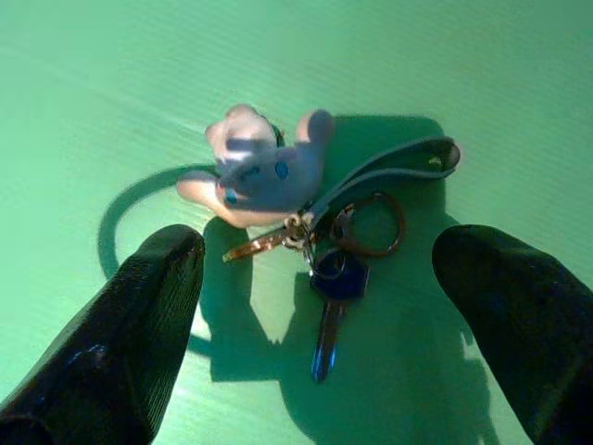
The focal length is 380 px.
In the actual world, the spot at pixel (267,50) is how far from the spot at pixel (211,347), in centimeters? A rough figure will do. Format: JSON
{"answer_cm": 10}
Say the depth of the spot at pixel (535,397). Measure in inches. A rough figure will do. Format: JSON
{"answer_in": 3}
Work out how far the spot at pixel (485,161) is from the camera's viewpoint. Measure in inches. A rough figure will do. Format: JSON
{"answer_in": 5}
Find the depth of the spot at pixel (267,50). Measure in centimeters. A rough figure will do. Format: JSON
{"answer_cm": 13}
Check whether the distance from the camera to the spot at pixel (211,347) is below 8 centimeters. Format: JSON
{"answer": false}
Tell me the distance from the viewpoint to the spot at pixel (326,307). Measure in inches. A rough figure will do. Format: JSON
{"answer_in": 5}
